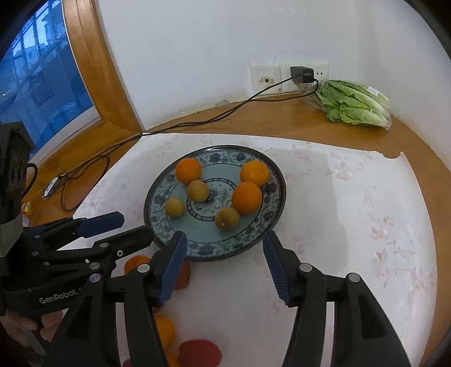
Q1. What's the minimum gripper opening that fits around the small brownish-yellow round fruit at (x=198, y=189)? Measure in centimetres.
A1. approx. 2.6 cm

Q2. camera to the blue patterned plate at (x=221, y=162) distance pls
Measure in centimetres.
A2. approx. 25.5 cm

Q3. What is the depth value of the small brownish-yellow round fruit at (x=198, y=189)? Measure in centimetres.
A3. approx. 20.3 cm

